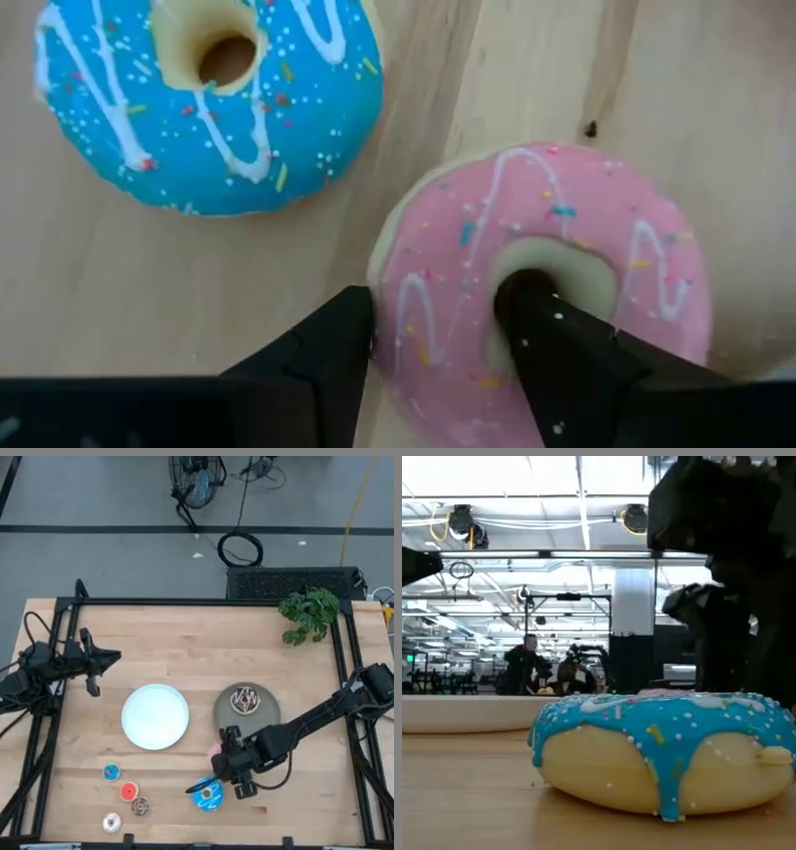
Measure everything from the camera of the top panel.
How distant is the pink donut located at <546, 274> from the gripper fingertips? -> 28 mm.
